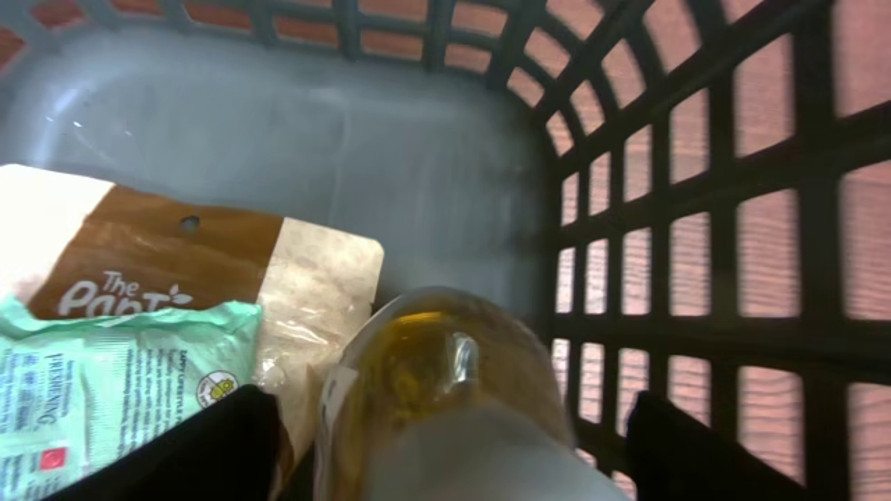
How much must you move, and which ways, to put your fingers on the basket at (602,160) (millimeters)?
right by 57, up by 30, forward by 91

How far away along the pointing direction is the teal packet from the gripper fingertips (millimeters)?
36

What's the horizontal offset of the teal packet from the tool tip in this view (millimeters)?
left by 103

